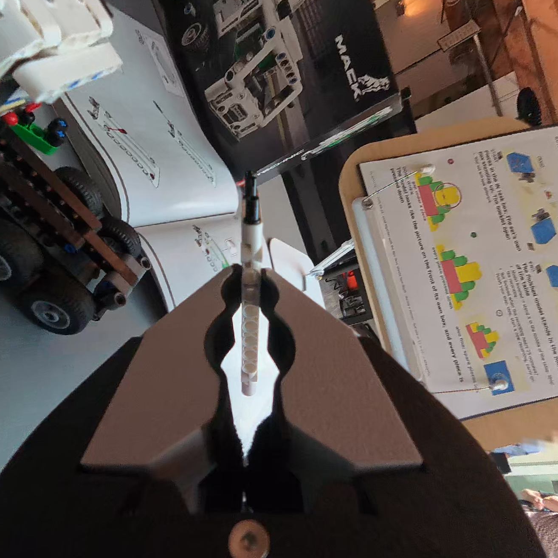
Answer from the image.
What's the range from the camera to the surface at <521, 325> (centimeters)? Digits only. 37.1
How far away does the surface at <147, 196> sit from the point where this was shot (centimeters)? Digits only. 23.8
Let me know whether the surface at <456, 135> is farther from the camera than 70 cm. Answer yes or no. No.
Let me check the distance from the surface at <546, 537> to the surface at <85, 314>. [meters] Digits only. 3.831
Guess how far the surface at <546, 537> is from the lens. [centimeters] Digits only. 264.3
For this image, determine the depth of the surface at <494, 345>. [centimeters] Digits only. 36.3
